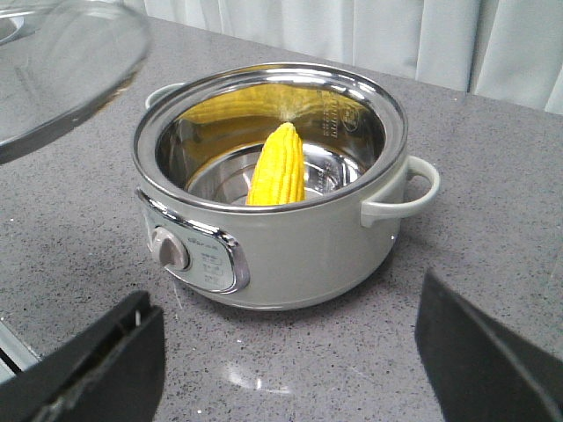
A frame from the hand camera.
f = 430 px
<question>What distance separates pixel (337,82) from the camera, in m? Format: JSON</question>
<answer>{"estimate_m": 0.442}</answer>
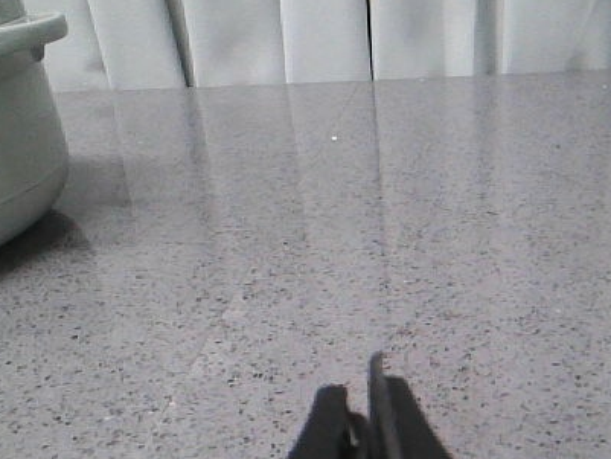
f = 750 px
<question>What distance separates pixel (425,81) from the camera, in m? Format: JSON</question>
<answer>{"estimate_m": 0.745}</answer>
